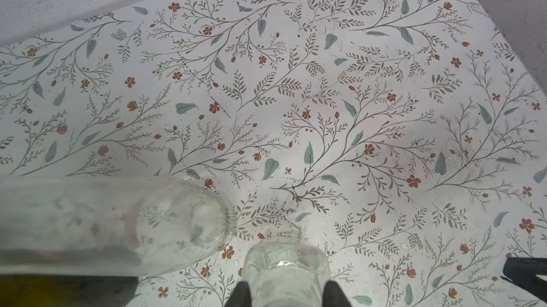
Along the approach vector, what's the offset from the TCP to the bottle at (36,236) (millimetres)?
178 mm
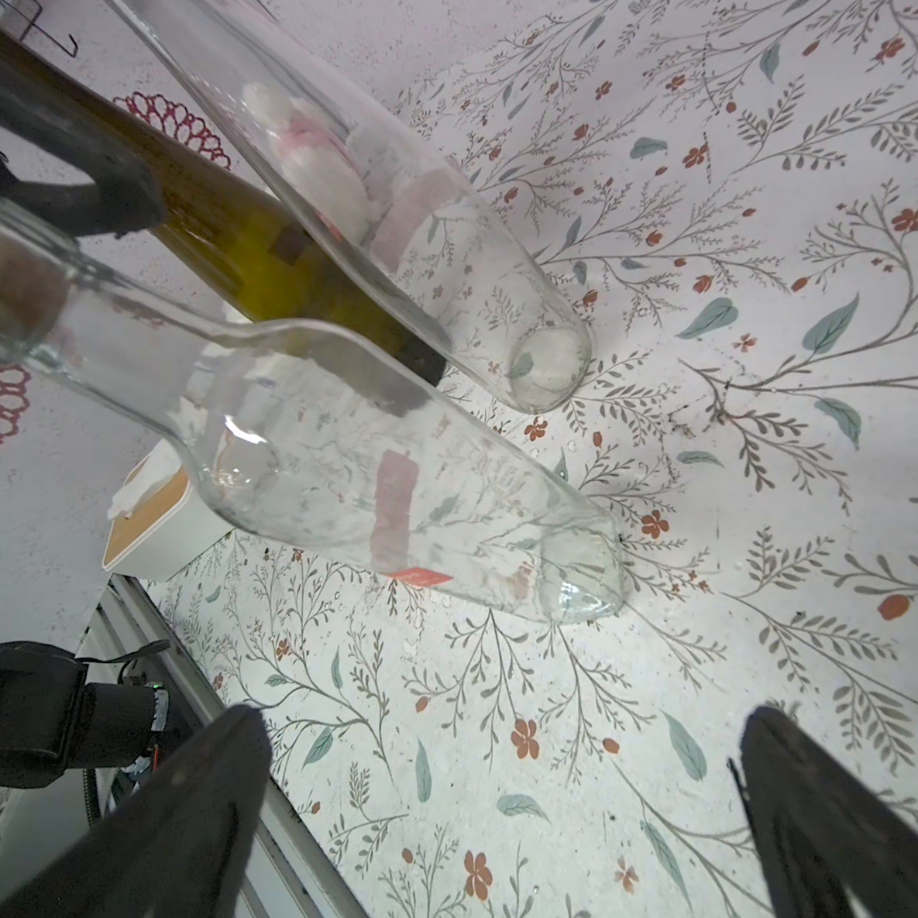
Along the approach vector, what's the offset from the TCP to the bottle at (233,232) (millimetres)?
274 mm
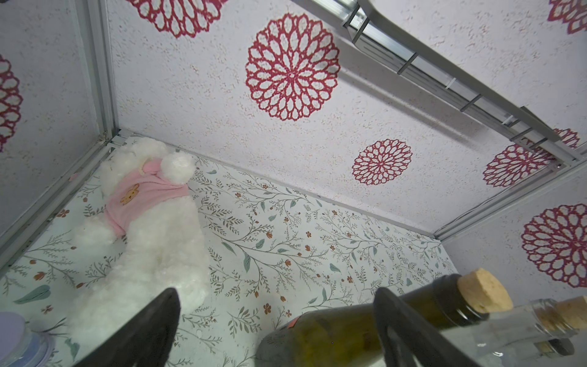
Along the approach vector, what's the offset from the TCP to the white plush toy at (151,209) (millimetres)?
200 mm
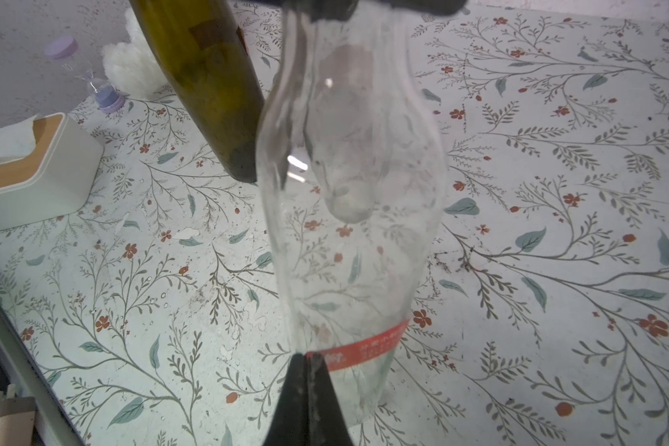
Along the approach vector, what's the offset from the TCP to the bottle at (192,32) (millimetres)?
169 mm
